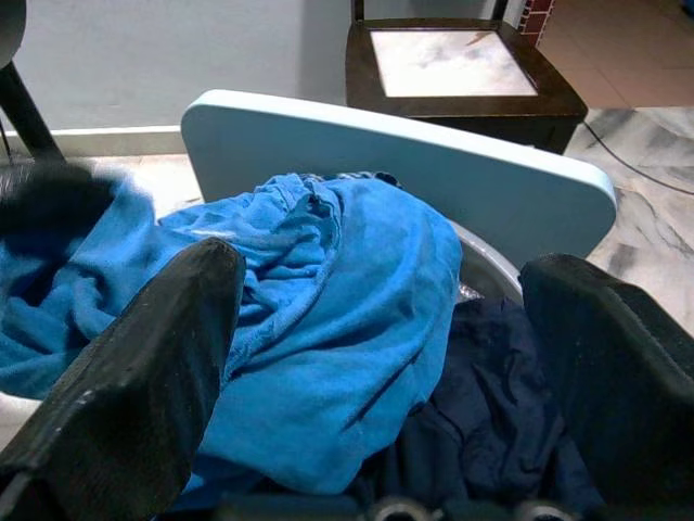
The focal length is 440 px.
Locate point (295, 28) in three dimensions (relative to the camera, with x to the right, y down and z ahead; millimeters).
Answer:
(-132, -562, 1081)

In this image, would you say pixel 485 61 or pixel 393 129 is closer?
pixel 393 129

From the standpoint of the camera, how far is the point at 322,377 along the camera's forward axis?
8.16 inches

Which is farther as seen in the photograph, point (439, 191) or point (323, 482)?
point (439, 191)

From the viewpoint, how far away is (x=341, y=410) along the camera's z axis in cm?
20.3

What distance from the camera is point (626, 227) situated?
119.0 centimetres

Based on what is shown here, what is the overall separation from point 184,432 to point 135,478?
0.036 feet

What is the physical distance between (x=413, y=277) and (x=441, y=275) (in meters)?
0.028

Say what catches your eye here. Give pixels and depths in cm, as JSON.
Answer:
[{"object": "dark garment", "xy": [477, 433], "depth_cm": 25.4}]

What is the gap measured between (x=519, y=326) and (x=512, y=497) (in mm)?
102

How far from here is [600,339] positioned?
7.3 cm

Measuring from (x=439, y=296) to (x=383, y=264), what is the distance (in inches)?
1.75

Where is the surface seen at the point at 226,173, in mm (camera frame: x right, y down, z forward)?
(-118, -79, 422)

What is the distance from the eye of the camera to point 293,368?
20.6 centimetres

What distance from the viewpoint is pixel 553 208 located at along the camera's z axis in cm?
35.2

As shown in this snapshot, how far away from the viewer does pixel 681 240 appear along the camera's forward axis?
3.831 ft

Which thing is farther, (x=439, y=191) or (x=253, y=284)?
(x=439, y=191)

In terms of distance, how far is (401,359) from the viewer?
0.236m
